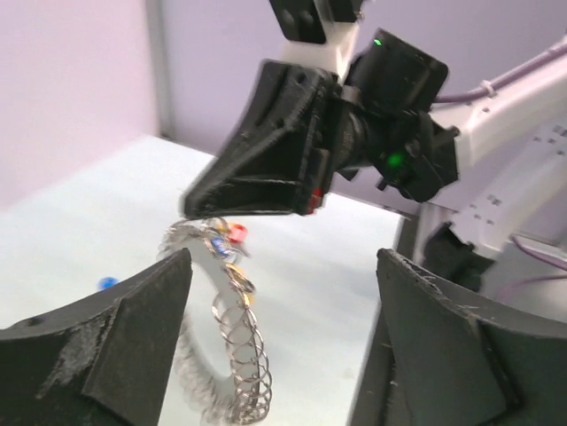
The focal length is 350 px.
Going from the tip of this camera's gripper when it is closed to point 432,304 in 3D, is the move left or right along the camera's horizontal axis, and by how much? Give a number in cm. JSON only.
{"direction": "right", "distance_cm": 4.2}

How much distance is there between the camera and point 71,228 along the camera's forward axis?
0.632 metres

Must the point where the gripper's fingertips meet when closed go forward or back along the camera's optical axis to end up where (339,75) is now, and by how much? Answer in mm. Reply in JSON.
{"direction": "forward", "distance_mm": 88}

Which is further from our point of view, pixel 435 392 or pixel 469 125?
pixel 469 125

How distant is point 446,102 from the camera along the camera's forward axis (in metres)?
0.343

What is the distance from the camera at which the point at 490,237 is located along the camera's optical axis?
0.444 m

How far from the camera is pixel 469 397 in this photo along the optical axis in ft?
0.248

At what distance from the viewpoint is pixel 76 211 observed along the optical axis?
2.195ft

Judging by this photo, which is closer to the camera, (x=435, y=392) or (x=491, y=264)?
(x=435, y=392)

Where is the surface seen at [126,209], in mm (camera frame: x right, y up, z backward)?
(-322, 13, -693)

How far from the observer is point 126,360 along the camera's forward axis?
0.296 ft

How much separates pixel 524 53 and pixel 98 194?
843 millimetres

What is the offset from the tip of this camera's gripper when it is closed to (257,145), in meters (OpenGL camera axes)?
(-0.017, 0.063, -0.073)

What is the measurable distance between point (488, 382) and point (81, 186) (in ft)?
2.710

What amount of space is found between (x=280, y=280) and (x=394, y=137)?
1.141ft

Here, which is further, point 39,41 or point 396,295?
point 39,41

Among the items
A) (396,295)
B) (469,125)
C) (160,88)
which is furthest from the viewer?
(160,88)

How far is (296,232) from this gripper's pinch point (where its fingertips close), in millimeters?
543

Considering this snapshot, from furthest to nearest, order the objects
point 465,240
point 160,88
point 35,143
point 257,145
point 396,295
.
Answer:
point 160,88, point 35,143, point 465,240, point 257,145, point 396,295

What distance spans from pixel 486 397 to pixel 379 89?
25.8 cm

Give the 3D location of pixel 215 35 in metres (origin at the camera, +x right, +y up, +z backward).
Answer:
(-0.164, 0.418, -0.797)

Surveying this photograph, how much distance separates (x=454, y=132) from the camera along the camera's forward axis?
0.319 meters

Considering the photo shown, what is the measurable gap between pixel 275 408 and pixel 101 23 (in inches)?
31.38

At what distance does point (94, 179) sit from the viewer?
2.486 ft

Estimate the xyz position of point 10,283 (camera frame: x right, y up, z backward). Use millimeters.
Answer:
(-423, -104, -524)

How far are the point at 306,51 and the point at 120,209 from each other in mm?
575

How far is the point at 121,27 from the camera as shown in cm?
76.6
